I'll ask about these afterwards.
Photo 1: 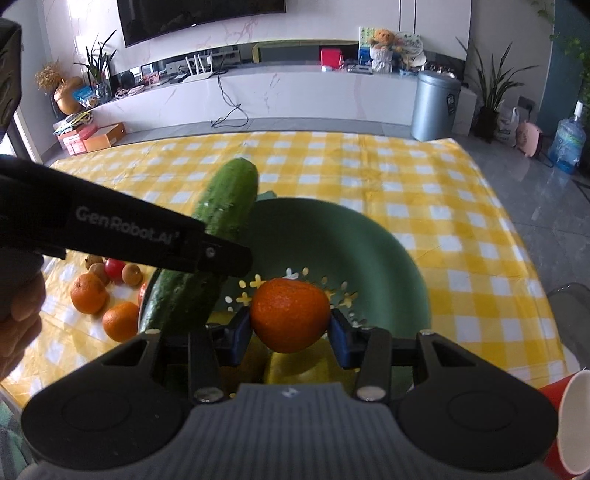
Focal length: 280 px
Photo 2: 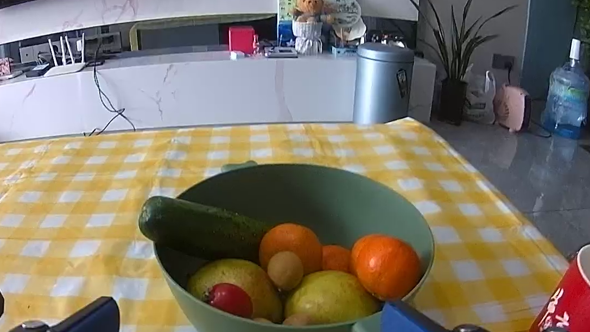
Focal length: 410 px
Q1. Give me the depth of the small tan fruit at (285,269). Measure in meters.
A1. 0.267

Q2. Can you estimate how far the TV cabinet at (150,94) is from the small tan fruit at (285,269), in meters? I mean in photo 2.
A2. 1.673

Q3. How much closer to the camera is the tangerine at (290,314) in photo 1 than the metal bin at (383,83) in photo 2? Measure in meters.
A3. 1.430

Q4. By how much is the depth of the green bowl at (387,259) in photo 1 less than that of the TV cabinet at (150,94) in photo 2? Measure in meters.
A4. 1.567

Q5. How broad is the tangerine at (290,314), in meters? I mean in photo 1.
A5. 0.039

